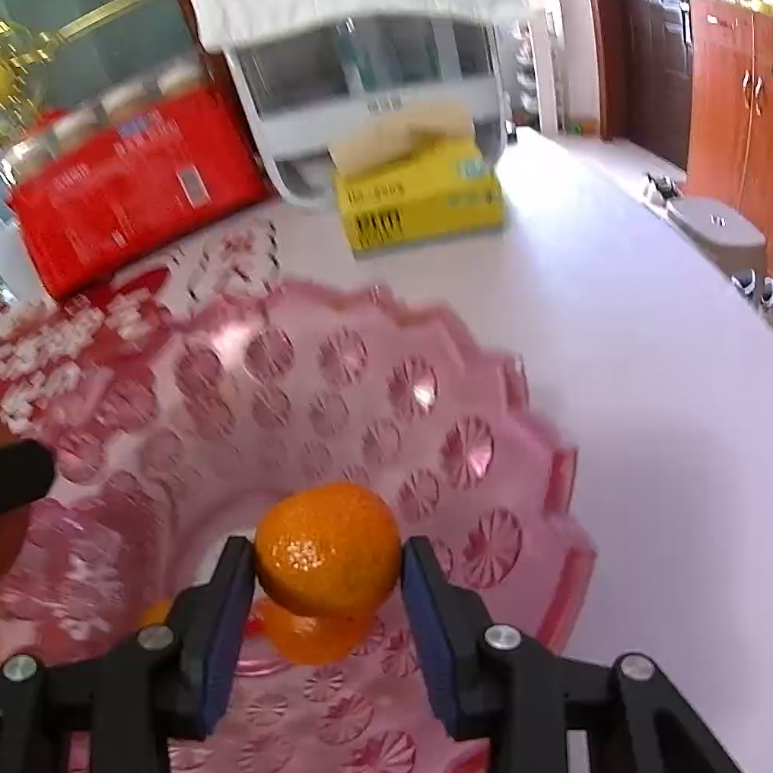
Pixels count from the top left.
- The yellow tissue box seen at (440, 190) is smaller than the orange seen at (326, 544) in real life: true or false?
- False
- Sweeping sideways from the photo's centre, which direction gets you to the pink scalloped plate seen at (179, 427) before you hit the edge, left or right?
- Left
